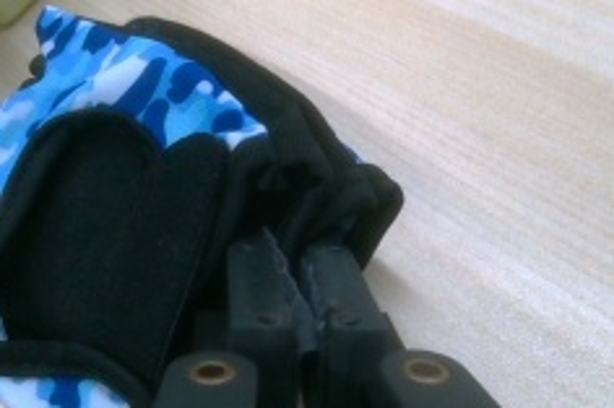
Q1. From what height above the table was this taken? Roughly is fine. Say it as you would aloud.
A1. thirteen centimetres

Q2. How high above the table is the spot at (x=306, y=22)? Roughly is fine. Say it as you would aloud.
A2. zero centimetres

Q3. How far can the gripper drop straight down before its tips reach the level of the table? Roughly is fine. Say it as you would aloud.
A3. two centimetres

